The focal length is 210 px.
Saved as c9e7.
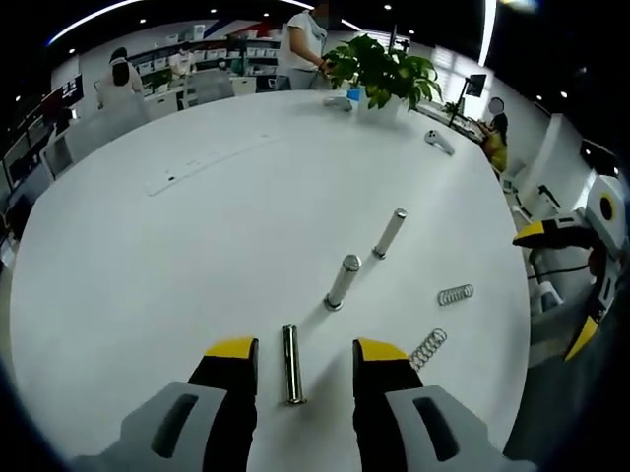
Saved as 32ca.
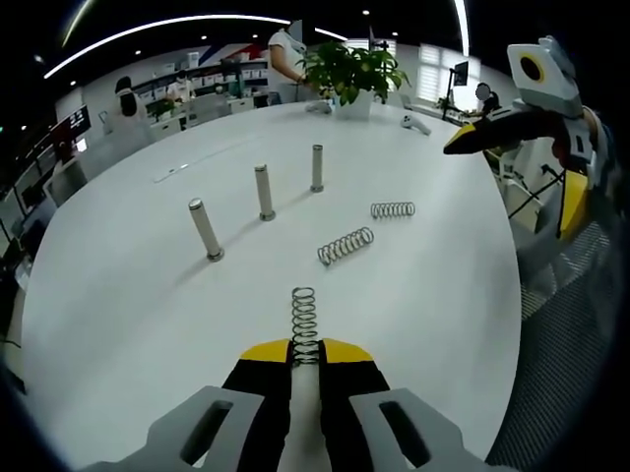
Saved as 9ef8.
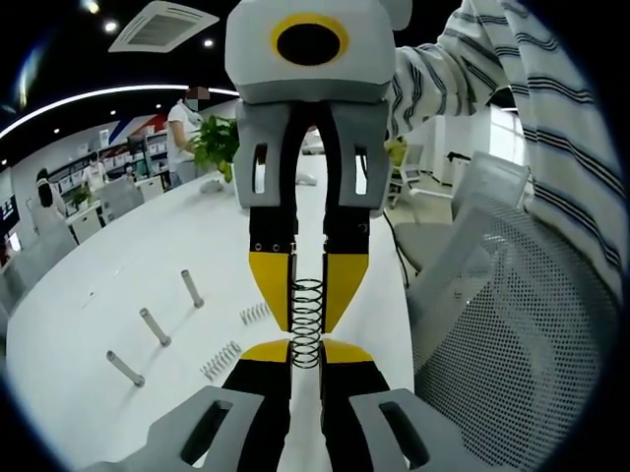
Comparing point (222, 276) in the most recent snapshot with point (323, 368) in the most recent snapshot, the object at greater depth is point (222, 276) in the most recent snapshot.
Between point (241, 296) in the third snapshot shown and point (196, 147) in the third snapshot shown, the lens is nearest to point (241, 296) in the third snapshot shown.
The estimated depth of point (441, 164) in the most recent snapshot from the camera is 351.8 centimeters.
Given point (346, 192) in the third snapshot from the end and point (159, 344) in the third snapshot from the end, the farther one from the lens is point (346, 192) in the third snapshot from the end.
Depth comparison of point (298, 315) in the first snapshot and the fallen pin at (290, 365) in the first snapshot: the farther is point (298, 315) in the first snapshot.
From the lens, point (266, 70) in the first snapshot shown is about 365.6 centimeters away.
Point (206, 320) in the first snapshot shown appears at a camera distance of 14.4 centimeters.
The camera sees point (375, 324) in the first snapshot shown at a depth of 16.0 centimeters.
